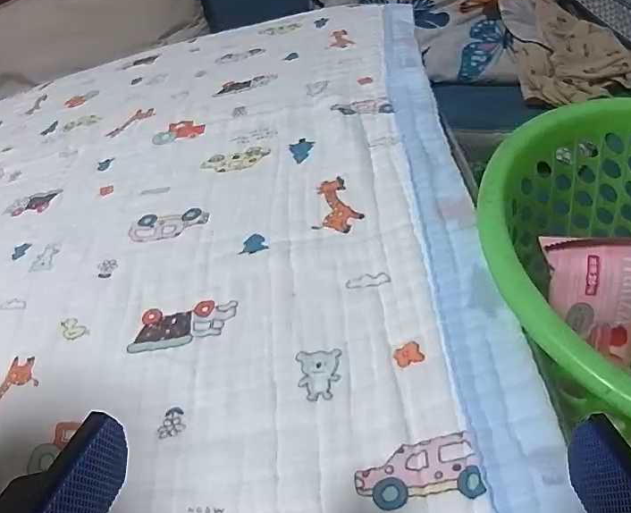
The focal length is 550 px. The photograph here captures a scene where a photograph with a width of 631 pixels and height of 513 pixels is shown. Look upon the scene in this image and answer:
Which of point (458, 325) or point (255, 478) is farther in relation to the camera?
point (458, 325)

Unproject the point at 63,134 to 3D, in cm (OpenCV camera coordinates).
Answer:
(-25.2, -12.1, 50.0)

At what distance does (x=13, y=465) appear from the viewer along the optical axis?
0.715 feet

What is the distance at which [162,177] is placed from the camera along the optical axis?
0.384m

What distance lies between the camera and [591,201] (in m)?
0.359

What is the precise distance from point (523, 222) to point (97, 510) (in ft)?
0.968

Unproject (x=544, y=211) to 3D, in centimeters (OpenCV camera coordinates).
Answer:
(15.1, -3.0, 34.2)

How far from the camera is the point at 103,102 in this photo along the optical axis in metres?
0.539

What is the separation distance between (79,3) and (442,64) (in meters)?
0.851

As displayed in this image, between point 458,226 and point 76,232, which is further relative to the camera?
point 76,232

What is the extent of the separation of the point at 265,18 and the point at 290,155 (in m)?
1.037

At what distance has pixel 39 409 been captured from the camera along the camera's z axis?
24.2 cm

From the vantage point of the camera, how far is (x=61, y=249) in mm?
341

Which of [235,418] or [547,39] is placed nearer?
[235,418]

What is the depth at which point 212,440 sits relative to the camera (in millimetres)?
214

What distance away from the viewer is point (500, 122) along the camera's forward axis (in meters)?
0.936

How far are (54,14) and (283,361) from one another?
1.254 metres

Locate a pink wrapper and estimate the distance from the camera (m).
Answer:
[597, 290], 0.270 m
